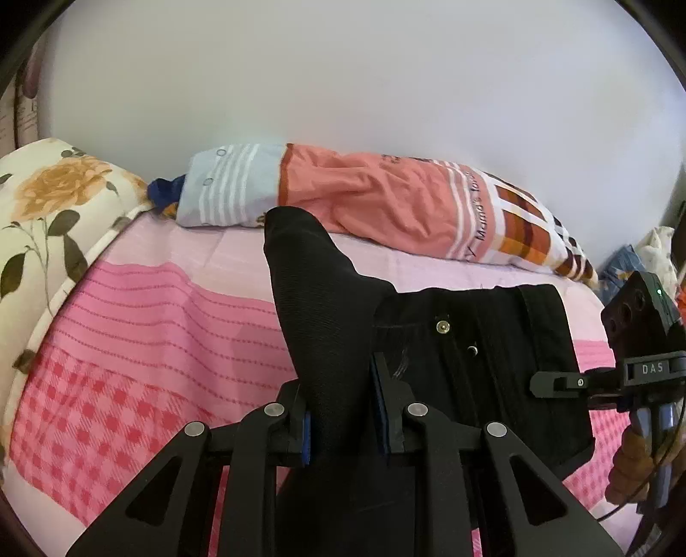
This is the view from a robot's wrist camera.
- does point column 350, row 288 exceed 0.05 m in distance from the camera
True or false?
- True
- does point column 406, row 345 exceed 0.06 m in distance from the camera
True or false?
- True
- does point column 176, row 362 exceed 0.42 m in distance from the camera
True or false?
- False
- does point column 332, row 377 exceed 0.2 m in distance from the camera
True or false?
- False
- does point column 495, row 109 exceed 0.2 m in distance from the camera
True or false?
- True
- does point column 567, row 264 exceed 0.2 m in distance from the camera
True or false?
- True
